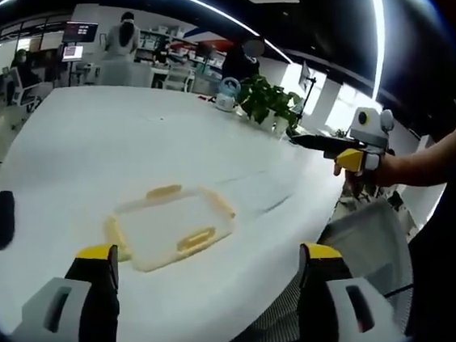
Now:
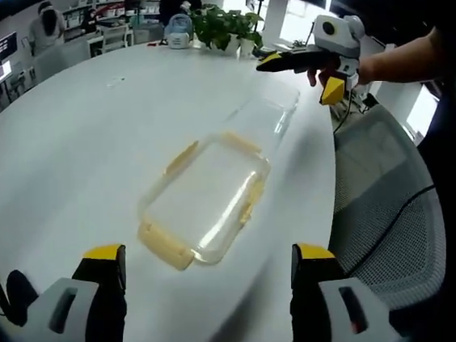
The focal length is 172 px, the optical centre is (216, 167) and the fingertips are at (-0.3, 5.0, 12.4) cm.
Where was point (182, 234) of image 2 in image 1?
[132, 239]
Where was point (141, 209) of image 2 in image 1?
[115, 210]
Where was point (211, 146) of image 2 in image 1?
[195, 197]
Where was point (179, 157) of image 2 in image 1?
[160, 189]
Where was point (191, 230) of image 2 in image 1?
[139, 241]
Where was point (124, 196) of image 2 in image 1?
[110, 197]
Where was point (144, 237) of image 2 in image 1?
[106, 225]
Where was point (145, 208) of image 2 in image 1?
[118, 213]
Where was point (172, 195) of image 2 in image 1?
[142, 214]
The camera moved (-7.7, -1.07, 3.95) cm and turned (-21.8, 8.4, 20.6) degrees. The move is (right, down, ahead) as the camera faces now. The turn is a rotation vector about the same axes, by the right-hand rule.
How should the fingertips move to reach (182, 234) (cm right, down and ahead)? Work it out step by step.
Same point in image 1: (132, 239)
Lens distortion: too large to triangulate
Depth by eye ≈ 16.9 cm
Right of the camera ≈ -3.6 cm
Down from the camera ≈ 7.1 cm
Offset = (right, down, depth) - fingertips = (-3.6, 7.1, 16.9) - (-0.3, 5.0, 12.4) = (-3.3, 2.1, 4.5) cm
Between the fingers? no
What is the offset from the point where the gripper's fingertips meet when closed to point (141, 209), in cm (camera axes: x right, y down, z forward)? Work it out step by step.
Same point in image 1: (115, 210)
Lens distortion: too large to triangulate
Depth by eye ≈ 17.9 cm
Right of the camera ≈ -8.6 cm
Down from the camera ≈ 4.8 cm
Offset = (right, down, depth) - fingertips = (-8.6, 4.8, 17.9) - (-0.3, 5.0, 12.4) = (-8.3, -0.2, 5.5) cm
Between the fingers? no
